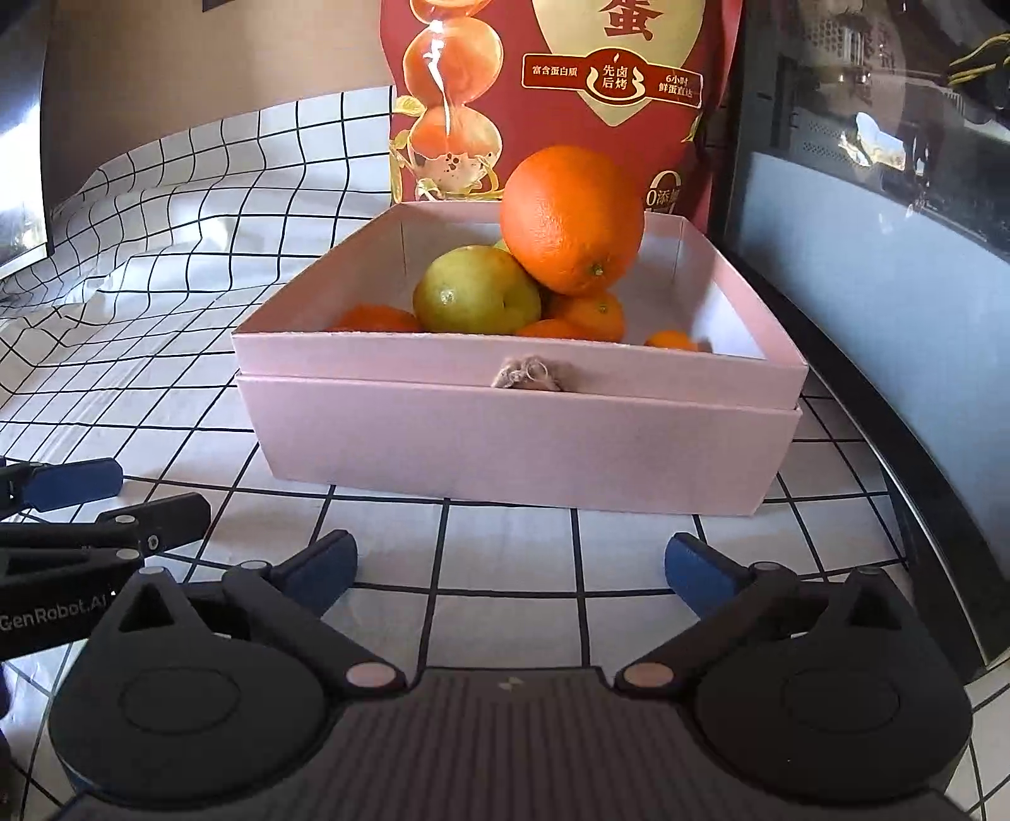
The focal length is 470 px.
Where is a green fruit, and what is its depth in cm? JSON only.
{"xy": [475, 289], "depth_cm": 20.6}
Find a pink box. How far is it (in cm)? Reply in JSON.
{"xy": [647, 429], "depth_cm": 14.5}
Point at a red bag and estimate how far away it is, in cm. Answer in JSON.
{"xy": [496, 81], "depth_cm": 25.0}
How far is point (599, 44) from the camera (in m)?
0.221
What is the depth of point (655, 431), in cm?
14.5
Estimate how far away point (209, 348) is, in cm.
27.4
